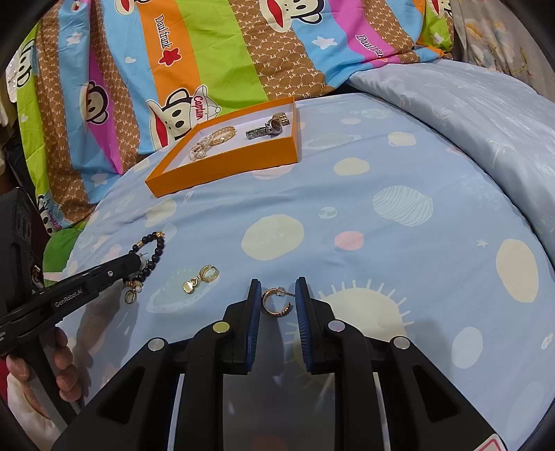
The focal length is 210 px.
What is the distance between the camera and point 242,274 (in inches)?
5.72

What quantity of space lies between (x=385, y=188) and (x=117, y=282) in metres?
0.28

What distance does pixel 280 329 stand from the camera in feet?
0.37

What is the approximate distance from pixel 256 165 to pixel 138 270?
6.49 inches

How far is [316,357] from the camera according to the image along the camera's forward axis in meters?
0.06

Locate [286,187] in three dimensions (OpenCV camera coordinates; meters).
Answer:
(0.007, -0.042, 0.195)

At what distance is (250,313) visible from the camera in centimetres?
8.8

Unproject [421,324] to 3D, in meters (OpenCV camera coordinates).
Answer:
(0.076, 0.049, 0.089)

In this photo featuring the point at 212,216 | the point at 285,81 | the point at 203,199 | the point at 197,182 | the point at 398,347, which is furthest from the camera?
the point at 285,81

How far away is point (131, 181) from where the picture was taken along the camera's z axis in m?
0.37

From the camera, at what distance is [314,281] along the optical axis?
127mm

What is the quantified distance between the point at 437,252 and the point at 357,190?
8.3cm

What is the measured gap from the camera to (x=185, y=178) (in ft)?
0.79

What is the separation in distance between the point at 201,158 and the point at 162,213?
125mm

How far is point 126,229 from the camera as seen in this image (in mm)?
245

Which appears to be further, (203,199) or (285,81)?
(285,81)

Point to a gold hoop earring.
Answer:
(276,307)
